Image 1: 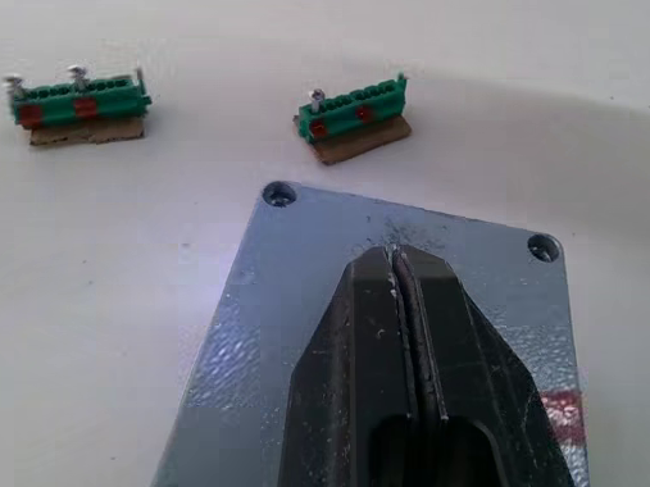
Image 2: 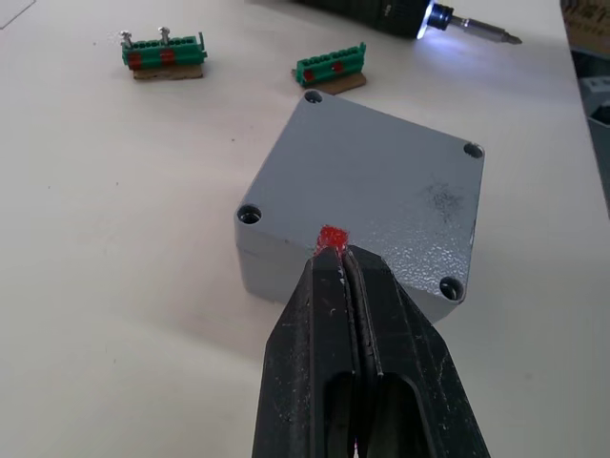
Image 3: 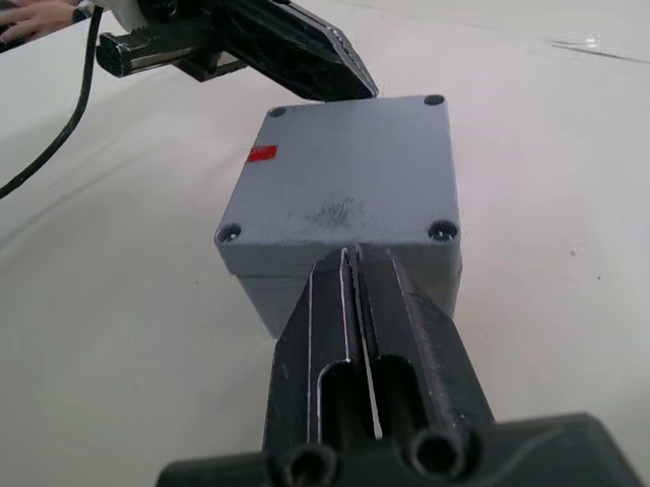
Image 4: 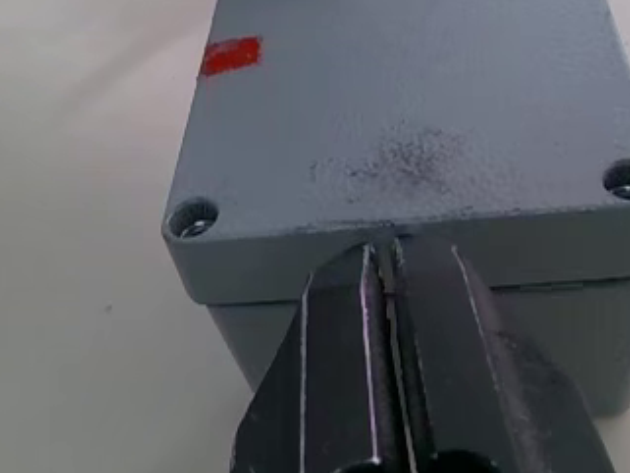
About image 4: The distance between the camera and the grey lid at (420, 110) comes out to 11.2 cm.
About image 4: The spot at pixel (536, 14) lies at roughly 12.1 cm from the camera.
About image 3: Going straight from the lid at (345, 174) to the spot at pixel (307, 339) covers 6.6 cm.
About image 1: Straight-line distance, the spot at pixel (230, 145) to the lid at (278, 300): 11.4 cm.
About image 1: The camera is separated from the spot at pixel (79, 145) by 19.5 cm.
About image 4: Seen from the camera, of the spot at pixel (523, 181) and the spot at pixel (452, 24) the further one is the spot at pixel (452, 24).
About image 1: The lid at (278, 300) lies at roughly 10.3 cm from the camera.
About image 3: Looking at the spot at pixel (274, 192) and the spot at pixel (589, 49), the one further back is the spot at pixel (589, 49).
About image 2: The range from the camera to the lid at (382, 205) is 13.0 cm.
